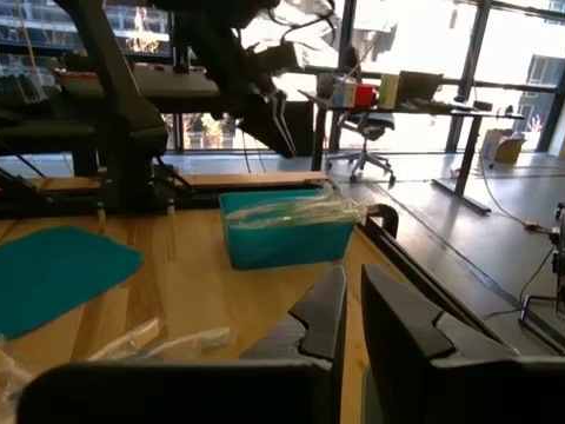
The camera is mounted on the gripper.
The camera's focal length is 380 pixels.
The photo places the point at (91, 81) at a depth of 1.009 m.
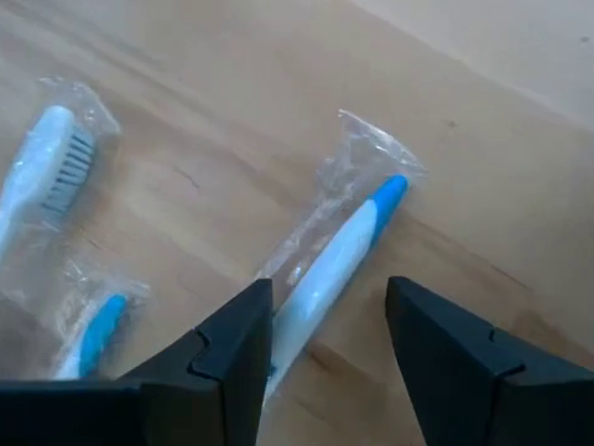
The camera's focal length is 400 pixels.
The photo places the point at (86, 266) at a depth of 0.122 m.
